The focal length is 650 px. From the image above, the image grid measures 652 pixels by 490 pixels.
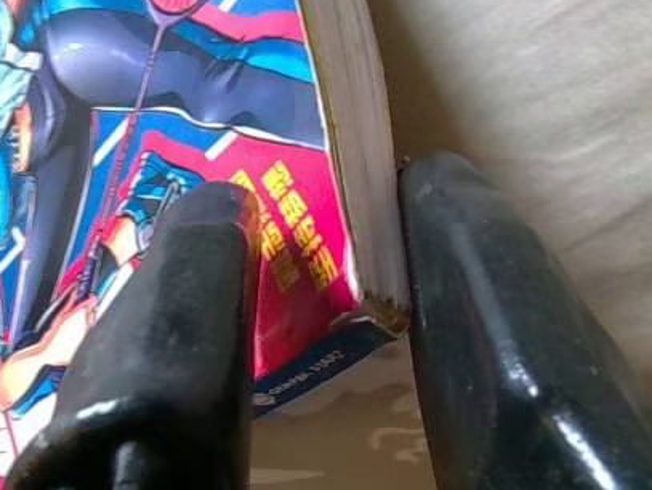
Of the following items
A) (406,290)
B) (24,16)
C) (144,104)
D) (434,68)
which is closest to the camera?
(406,290)

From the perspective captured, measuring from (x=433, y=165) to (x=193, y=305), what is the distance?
49mm

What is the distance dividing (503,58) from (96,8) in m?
0.096

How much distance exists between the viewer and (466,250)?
7.3cm

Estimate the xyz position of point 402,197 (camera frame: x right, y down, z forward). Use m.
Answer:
(0.011, -0.007, 0.091)

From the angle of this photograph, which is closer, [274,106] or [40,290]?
[274,106]

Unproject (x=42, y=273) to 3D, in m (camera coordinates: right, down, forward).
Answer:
(-0.071, 0.007, 0.159)

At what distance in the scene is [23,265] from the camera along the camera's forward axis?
166 mm

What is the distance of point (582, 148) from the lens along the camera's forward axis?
10.3 cm

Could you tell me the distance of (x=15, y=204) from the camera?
0.565 ft

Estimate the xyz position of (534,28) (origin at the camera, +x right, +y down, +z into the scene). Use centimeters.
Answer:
(3.3, -3.5, 10.5)

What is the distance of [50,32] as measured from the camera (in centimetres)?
16.1

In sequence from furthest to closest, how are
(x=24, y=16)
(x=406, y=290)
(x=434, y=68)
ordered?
(x=24, y=16)
(x=434, y=68)
(x=406, y=290)

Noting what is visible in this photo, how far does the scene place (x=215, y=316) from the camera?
0.062m

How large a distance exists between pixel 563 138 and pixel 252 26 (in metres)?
0.057

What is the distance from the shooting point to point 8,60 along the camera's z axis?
0.569ft

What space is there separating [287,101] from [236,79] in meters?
0.017

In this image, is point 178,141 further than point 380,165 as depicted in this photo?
Yes

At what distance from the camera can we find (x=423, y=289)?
7.8cm

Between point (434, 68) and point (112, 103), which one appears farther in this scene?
point (112, 103)

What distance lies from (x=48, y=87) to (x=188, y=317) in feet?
0.403

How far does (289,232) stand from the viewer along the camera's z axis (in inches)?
3.98

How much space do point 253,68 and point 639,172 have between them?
0.220 feet
